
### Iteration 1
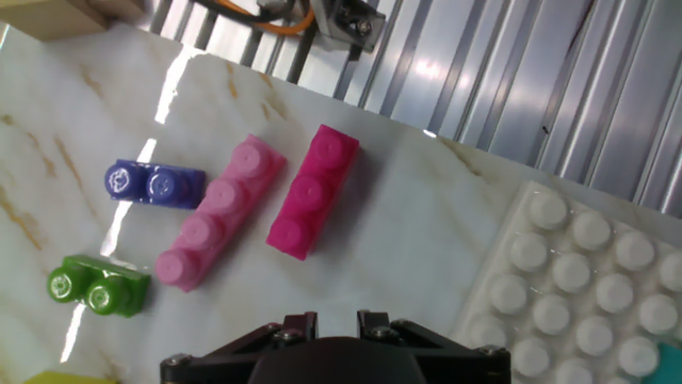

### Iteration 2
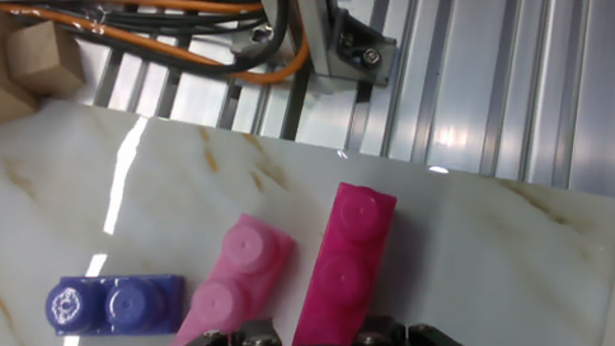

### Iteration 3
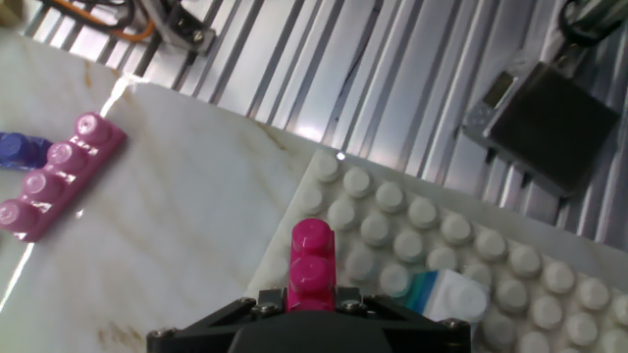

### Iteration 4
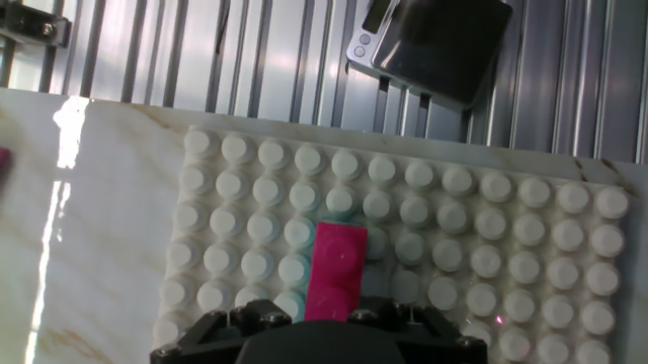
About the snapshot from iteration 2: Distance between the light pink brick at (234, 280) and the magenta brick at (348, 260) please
About 0.067 m.
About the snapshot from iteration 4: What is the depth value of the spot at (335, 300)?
The depth is 0.254 m.
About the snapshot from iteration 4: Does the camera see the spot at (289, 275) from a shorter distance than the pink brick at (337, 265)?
No
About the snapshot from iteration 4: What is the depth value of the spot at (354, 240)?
0.257 m, roughly.
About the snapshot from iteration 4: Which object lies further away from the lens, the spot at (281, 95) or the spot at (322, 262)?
The more distant is the spot at (281, 95).
